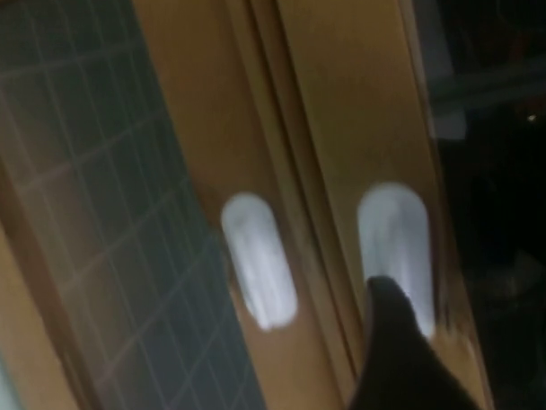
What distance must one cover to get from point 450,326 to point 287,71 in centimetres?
7.9

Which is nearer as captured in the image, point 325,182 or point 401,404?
point 401,404

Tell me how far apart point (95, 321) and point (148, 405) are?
38mm

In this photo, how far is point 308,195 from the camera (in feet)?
0.485

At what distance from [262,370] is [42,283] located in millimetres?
85

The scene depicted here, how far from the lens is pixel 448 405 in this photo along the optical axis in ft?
0.196

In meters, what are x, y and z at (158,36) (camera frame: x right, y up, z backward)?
(-0.031, 0.046, -0.148)

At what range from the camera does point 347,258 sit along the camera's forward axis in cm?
14.9

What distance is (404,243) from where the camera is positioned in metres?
0.136

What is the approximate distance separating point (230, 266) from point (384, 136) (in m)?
0.060

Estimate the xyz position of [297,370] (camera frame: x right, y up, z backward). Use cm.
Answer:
(0.8, -5.1, -16.7)

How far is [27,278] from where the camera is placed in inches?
7.47

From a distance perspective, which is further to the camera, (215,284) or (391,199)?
(215,284)

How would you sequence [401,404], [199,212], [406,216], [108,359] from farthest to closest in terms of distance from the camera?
[108,359]
[199,212]
[406,216]
[401,404]

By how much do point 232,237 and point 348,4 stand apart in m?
0.069

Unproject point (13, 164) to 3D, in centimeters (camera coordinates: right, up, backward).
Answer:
(-8.7, 1.3, -18.3)

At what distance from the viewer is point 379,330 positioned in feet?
0.284

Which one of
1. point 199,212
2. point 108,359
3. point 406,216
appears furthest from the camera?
point 108,359

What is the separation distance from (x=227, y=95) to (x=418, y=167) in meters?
0.054

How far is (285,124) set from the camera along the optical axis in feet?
0.471

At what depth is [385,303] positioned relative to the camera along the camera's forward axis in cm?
9.8

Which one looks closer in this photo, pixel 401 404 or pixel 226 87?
pixel 401 404

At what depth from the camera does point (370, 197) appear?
138mm
